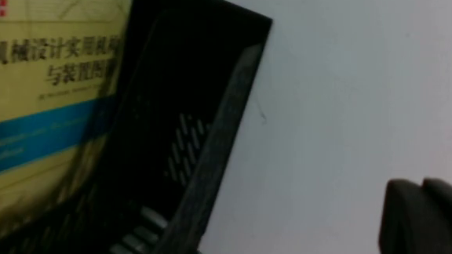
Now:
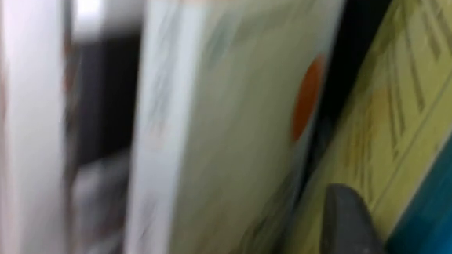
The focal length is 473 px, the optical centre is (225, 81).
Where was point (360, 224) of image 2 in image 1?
on the gripper
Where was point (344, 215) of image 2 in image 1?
on the gripper
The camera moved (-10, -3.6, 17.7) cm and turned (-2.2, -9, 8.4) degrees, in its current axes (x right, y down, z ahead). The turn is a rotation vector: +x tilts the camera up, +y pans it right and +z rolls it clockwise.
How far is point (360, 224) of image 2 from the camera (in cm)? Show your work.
Match in image 1: it moves with the camera, so can't triangulate
Depth by eye ≈ 9.0 cm
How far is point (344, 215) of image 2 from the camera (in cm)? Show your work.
Match in image 1: it moves with the camera, so can't triangulate
Depth by eye ≈ 9.3 cm
